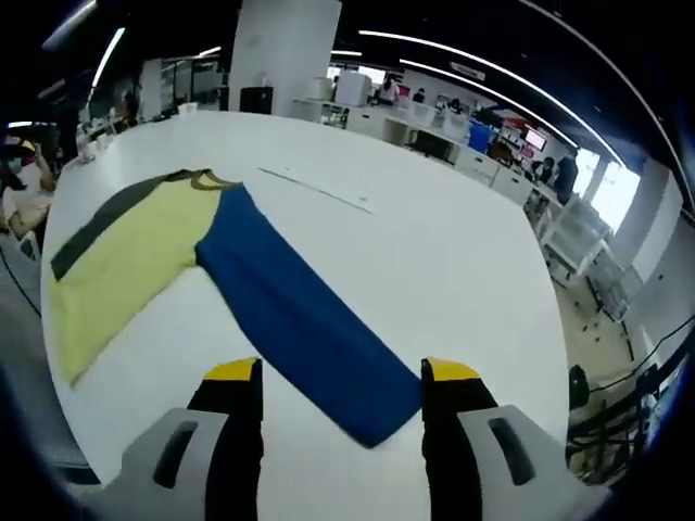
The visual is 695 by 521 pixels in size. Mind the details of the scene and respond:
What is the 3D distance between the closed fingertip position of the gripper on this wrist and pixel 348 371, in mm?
79

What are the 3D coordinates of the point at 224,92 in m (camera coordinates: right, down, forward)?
(-1.845, -2.631, 2.490)

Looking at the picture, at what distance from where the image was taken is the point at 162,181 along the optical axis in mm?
376

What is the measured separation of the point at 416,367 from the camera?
20.6cm

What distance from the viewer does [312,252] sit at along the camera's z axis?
0.302m

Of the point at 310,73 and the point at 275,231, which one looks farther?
the point at 310,73

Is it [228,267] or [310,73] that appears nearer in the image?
[228,267]

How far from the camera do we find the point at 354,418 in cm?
16.0

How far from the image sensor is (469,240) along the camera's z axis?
1.328ft

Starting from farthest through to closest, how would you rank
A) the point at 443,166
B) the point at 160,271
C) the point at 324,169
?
1. the point at 443,166
2. the point at 324,169
3. the point at 160,271

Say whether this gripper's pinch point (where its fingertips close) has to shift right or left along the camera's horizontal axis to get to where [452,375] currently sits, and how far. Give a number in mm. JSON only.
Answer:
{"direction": "right", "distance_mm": 37}

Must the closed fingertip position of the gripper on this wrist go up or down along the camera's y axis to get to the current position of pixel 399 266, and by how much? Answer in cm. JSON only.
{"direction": "up", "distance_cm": 4.9}

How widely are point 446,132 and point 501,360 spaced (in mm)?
2254

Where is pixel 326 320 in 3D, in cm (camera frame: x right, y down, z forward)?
(-1.7, 6.0, 22.8)

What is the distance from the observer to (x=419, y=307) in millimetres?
263

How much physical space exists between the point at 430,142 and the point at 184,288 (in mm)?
3216

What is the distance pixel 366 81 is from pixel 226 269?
2533 mm

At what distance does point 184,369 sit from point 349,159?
623mm

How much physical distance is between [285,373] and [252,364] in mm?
103

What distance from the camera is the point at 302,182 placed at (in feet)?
1.474

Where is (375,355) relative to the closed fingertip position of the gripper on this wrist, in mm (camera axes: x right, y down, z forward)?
(20, 35, 81)

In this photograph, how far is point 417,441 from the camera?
0.486 ft

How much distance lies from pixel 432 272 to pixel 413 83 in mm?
7122

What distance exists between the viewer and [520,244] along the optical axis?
45.5cm

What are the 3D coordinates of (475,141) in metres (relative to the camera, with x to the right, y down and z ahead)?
(1.270, -1.160, 1.726)

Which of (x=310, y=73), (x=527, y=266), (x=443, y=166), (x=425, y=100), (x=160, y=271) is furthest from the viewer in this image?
(x=425, y=100)

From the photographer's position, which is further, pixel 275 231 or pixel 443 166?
pixel 443 166
